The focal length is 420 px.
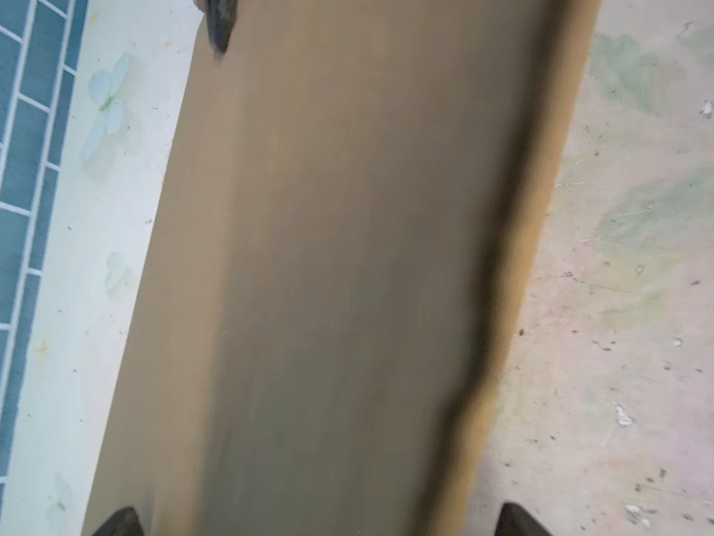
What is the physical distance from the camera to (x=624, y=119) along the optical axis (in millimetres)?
191

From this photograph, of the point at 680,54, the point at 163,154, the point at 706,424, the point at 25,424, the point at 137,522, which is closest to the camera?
the point at 137,522

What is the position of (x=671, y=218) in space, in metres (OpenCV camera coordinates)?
(0.120, -0.017, 0.176)

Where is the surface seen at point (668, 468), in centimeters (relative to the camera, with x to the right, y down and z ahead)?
(11.0, 6.7, 16.0)

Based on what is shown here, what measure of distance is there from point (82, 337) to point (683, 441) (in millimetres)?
433

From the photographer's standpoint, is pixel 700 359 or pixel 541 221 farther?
pixel 541 221

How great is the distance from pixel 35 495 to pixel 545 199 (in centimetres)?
47.8

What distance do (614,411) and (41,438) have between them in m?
0.464

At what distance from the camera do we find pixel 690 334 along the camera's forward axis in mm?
166

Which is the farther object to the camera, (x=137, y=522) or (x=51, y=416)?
(x=51, y=416)

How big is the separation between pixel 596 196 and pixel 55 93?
60.0 centimetres

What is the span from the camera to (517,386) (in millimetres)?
188

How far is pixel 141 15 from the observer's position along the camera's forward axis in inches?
17.12

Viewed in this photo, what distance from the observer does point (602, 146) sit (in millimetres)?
193

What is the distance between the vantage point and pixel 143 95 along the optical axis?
399 mm

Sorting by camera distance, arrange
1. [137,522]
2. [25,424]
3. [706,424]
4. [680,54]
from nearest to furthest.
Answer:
[137,522], [706,424], [680,54], [25,424]

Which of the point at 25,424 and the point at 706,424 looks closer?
the point at 706,424

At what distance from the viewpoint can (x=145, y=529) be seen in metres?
0.083

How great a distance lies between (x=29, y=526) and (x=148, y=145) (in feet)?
1.148

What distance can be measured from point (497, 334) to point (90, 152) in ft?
1.481

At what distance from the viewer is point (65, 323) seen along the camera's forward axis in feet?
1.287

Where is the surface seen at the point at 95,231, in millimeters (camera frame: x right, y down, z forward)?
(-263, -34, 397)

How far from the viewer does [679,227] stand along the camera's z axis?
0.174m
